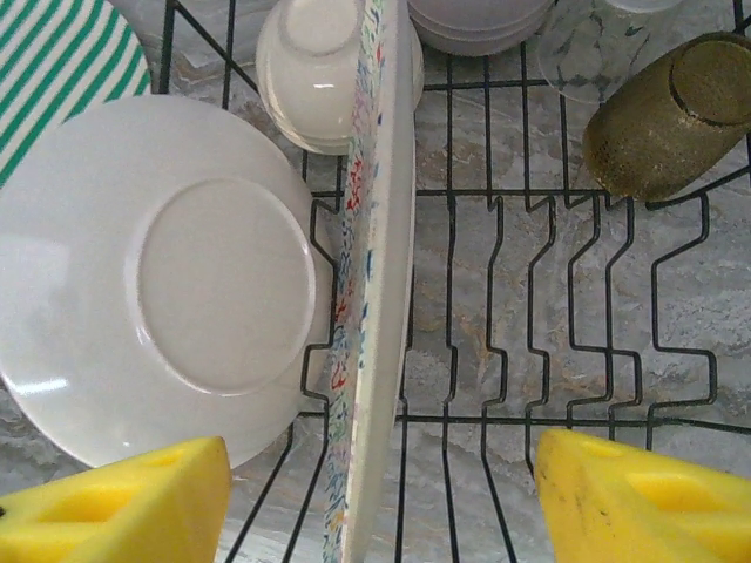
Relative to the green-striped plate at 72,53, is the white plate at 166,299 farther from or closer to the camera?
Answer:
closer
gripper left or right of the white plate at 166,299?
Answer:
right
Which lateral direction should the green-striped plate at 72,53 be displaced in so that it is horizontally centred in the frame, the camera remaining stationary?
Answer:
right
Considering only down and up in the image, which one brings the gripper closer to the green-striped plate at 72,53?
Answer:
up
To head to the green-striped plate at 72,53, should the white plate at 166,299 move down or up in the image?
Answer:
up
